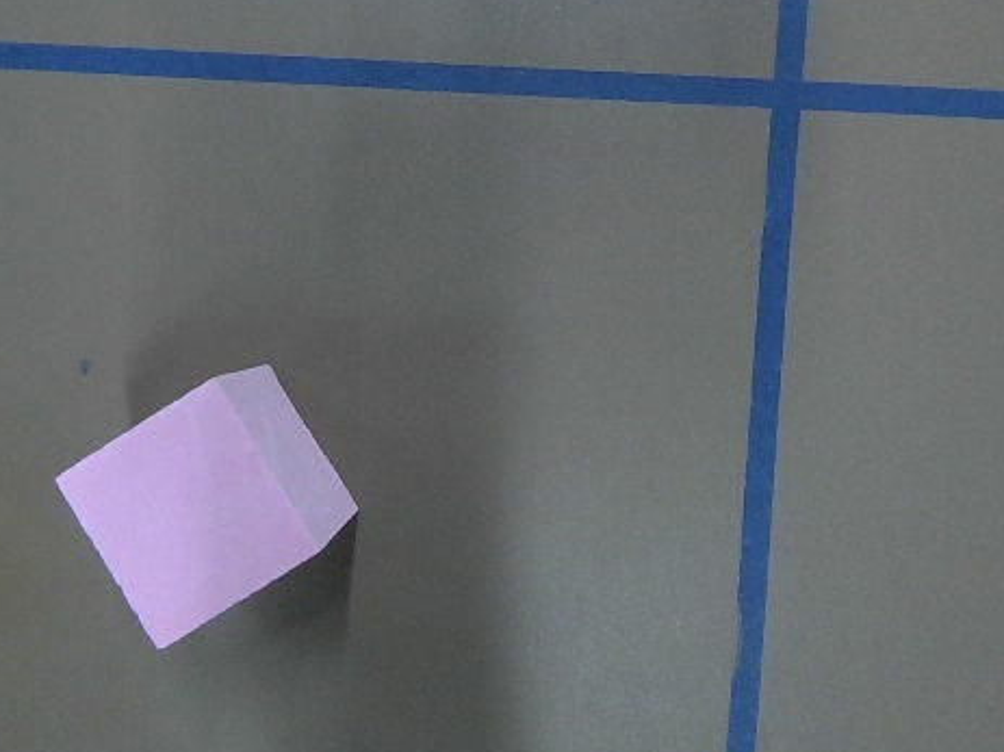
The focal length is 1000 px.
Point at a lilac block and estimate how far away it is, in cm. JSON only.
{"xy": [200, 506], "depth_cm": 30.8}
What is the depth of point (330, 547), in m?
0.367
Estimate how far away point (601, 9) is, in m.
0.359
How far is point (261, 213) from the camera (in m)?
0.368
